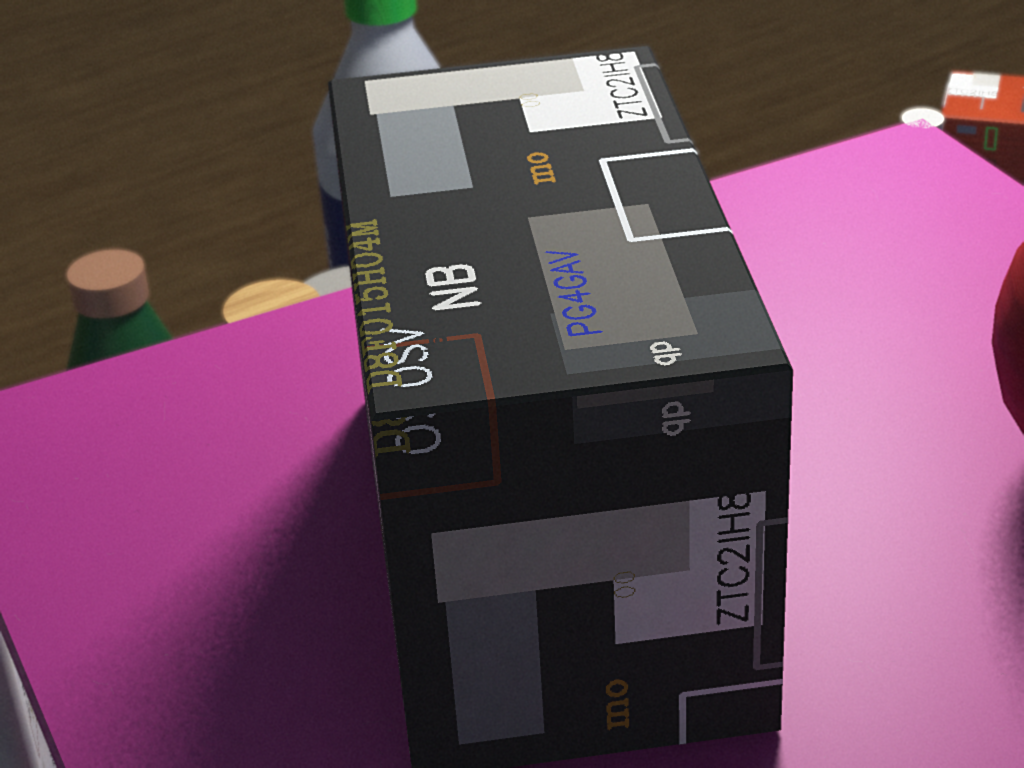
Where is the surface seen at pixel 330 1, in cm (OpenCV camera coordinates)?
(-27.8, -58.6, 305.9)

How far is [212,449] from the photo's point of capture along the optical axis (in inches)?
16.46

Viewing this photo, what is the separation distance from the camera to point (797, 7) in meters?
2.953

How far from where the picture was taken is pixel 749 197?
492mm

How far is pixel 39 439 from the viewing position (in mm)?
424

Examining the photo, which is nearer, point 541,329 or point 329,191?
point 541,329

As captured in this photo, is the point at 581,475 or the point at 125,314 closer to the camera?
the point at 581,475

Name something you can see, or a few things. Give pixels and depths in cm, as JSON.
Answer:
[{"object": "box", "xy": [563, 412], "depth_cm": 29.7}]

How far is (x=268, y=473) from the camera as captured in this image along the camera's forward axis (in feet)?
1.346

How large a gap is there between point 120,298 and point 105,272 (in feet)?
0.045

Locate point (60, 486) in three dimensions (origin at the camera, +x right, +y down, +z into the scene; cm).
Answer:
(-9.3, 2.1, 41.0)

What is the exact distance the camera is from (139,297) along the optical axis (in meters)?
0.780

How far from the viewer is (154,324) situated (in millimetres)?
793

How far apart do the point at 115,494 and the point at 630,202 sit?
133 mm

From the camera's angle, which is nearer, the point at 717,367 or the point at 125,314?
the point at 717,367

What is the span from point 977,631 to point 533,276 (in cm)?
10.9

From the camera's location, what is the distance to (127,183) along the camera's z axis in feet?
8.601

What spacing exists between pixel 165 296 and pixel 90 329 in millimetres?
1626
